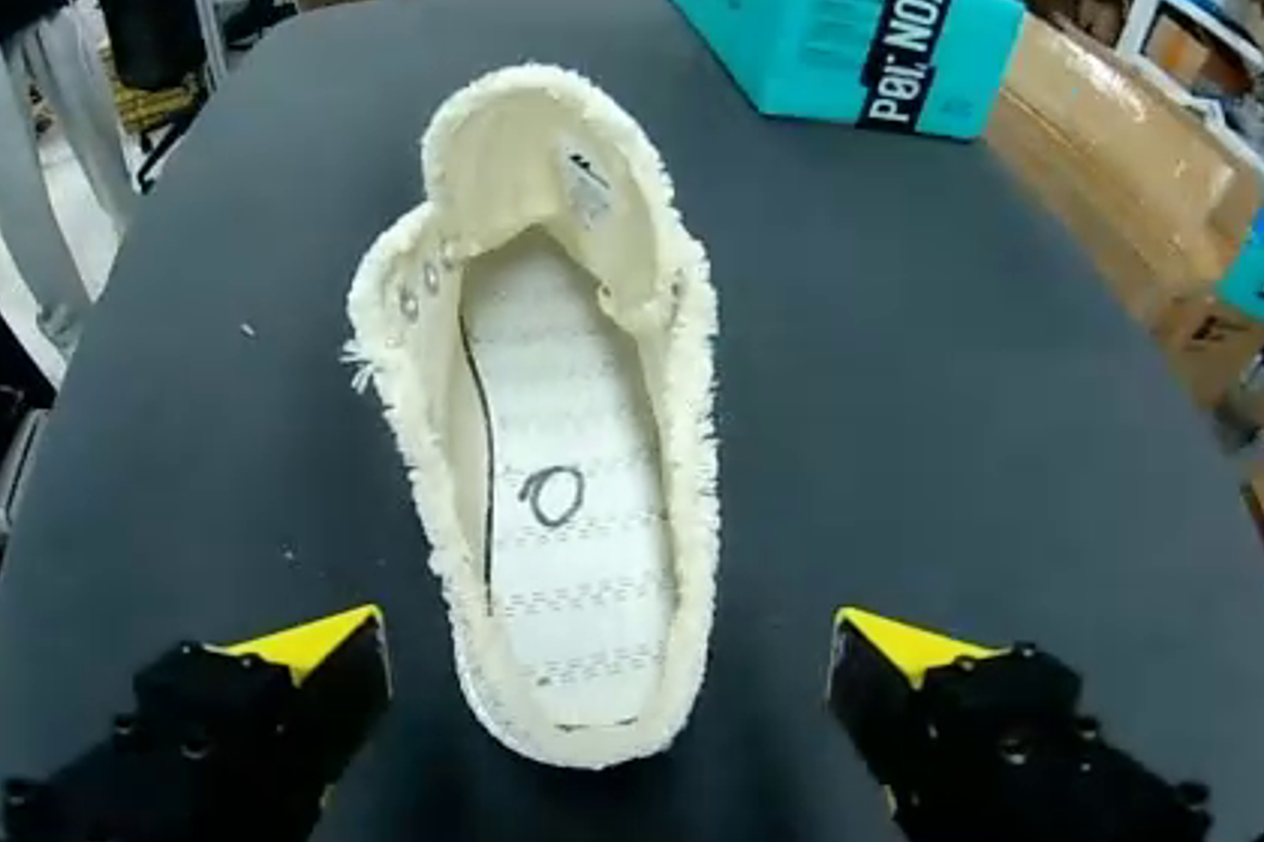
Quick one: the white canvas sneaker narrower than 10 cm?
yes

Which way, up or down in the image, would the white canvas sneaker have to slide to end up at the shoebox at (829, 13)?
up

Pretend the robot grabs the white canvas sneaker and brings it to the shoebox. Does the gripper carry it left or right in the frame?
right

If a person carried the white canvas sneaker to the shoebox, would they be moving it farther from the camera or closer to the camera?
farther

